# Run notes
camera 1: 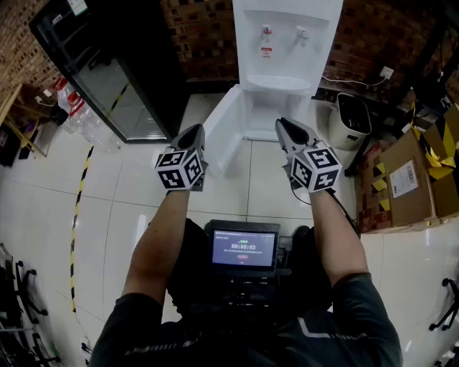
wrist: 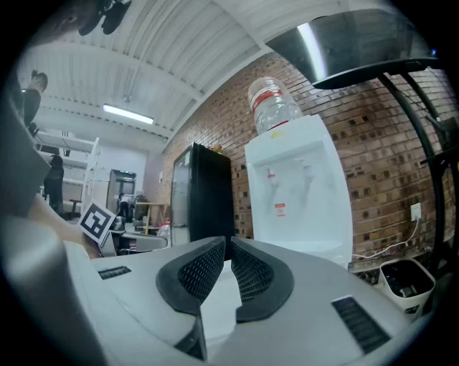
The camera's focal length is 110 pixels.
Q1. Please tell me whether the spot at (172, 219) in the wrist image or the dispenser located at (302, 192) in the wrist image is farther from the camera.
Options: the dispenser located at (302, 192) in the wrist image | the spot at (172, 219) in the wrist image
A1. the spot at (172, 219) in the wrist image

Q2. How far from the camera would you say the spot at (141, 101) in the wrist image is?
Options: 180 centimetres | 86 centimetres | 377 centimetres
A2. 180 centimetres

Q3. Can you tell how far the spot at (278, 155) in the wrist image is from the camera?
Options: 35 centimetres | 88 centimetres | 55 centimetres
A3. 35 centimetres

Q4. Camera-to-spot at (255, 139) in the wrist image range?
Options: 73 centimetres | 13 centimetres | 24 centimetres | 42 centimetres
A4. 42 centimetres

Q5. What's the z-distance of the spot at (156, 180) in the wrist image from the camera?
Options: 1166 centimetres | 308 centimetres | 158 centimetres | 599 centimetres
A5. 308 centimetres

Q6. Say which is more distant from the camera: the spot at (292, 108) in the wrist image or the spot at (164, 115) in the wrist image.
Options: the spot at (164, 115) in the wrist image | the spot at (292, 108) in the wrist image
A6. the spot at (164, 115) in the wrist image

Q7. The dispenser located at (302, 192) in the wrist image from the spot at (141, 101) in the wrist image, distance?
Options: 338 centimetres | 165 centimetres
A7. 338 centimetres

